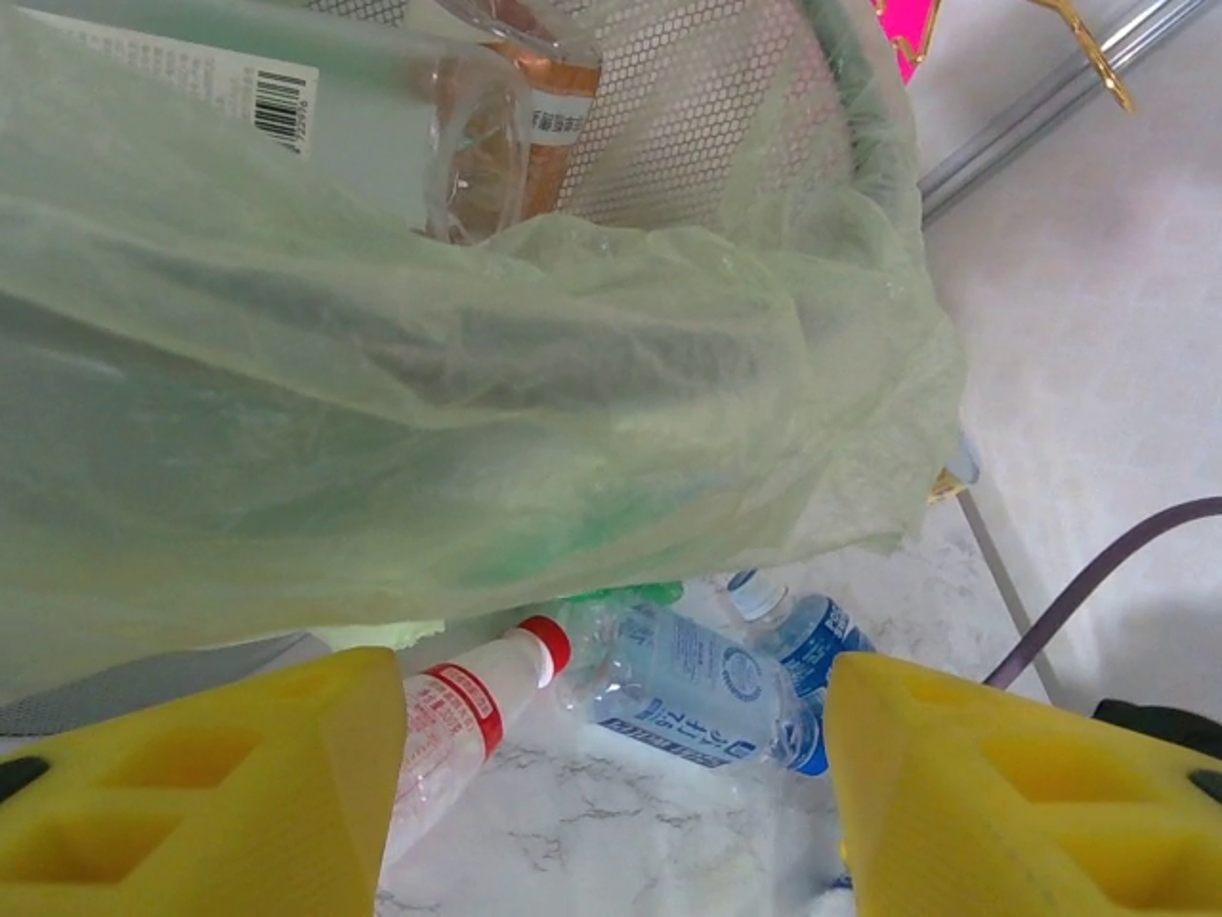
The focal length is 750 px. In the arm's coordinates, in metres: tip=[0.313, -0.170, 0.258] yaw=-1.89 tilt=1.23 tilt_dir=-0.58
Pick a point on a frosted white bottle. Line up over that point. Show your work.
Frosted white bottle: pixel (468, 698)
Spot straight below the gripper: (203, 871)
Offset right in the image: about 0.071 m
Offset up in the image: about 0.063 m
Image right, in the arm's axes = (cos(yaw), sin(yaw)) = (cos(-1.89), sin(-1.89)) = (-0.314, -0.949)
Image up, in the arm's axes = (-sin(yaw), cos(yaw)) = (0.949, -0.314)
Move = offset right * image right + offset up * image up = 0.071 * (-0.314, -0.949) + 0.063 * (0.949, -0.314) = (0.037, -0.087) m
Goal = tip + move = (0.313, -0.170) + (0.037, -0.087) = (0.350, -0.257) m
Distance to move = sqrt(0.037^2 + (-0.087)^2) = 0.095 m
Already lined up (within 0.02 m)? 0.095 >= 0.02, so no
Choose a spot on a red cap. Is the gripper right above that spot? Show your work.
Red cap: pixel (545, 629)
Spot straight below the gripper: (203, 871)
Offset right in the image: about 0.113 m
Offset up in the image: about 0.110 m
Image right, in the arm's axes = (cos(yaw), sin(yaw)) = (cos(-1.89), sin(-1.89)) = (-0.314, -0.949)
Image up, in the arm's axes = (-sin(yaw), cos(yaw)) = (0.949, -0.314)
Move = offset right * image right + offset up * image up = 0.113 * (-0.314, -0.949) + 0.110 * (0.949, -0.314) = (0.069, -0.142) m
Goal = tip + move = (0.313, -0.170) + (0.069, -0.142) = (0.382, -0.312) m
Distance to move = sqrt(0.069^2 + (-0.142)^2) = 0.158 m
Lined up (within 0.02 m)? 0.158 >= 0.02, so no
